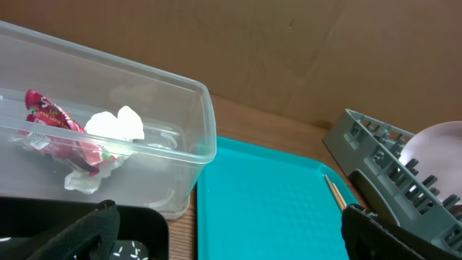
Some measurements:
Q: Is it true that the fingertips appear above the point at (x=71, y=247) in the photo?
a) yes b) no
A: a) yes
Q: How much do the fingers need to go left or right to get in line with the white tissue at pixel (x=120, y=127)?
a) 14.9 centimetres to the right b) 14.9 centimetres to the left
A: b) 14.9 centimetres to the left
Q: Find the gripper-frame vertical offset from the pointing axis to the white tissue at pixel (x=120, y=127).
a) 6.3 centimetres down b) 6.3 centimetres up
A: a) 6.3 centimetres down
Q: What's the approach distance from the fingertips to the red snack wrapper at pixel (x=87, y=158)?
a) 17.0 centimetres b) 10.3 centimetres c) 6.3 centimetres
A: b) 10.3 centimetres
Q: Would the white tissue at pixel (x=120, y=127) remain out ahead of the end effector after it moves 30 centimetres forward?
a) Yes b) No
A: b) No
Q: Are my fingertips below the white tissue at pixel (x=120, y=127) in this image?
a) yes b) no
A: a) yes
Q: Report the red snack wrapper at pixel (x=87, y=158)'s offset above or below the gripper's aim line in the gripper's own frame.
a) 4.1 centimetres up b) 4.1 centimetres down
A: b) 4.1 centimetres down
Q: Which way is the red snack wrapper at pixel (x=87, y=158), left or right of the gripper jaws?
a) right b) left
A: b) left
